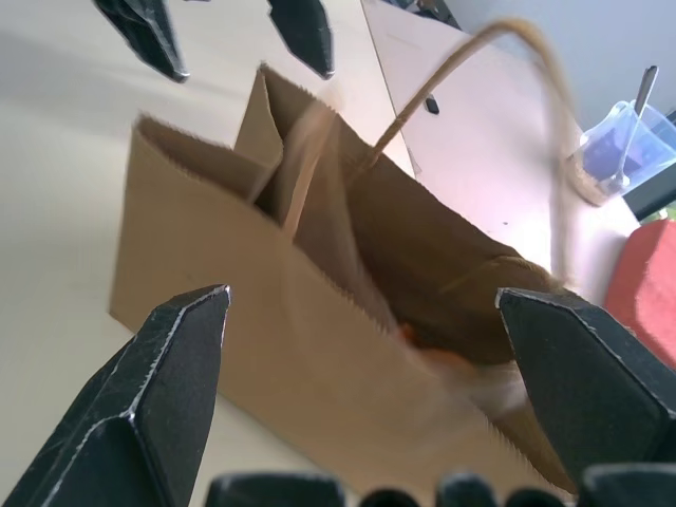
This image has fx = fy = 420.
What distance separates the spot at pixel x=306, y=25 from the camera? 195 mm
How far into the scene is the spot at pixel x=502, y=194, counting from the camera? 487 mm
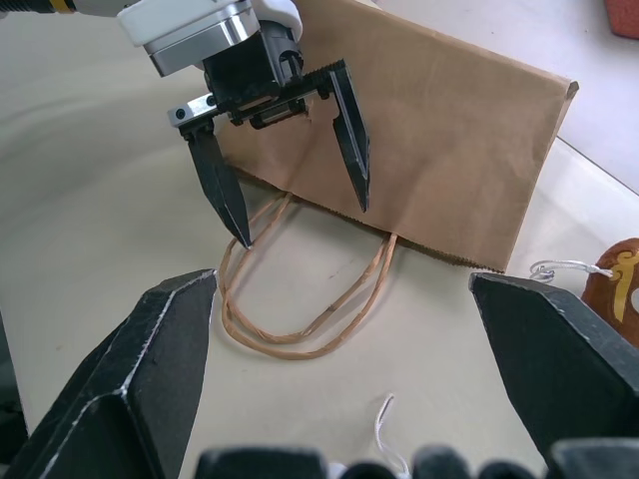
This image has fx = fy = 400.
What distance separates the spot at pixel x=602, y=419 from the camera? 61 mm
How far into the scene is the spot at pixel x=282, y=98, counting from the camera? 206 mm
